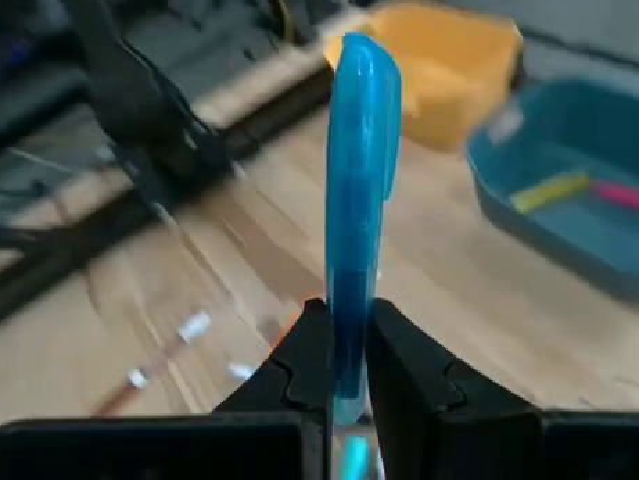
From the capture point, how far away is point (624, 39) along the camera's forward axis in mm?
1981

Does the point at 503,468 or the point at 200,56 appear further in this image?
the point at 200,56

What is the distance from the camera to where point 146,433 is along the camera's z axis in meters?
0.035

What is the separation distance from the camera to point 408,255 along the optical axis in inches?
17.14

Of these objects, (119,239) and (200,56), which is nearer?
(119,239)

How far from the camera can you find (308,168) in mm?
552

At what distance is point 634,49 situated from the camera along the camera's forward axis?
192.8 centimetres

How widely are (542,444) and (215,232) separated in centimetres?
50.5

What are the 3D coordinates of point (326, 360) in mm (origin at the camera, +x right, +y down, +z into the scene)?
(1, 20, 75)

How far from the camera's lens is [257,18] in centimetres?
288.8

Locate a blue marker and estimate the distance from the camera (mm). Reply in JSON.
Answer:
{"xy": [358, 186], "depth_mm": 94}

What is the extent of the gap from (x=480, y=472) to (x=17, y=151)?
0.907 m

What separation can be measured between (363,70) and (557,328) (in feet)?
1.117

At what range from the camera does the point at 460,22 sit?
53.6cm

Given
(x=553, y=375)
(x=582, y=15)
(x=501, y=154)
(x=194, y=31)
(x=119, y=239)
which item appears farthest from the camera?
(x=194, y=31)

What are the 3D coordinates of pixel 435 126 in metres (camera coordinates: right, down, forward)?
(0.126, -0.122, 0.490)

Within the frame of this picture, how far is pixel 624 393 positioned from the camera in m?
0.318

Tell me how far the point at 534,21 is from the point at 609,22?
0.319 m
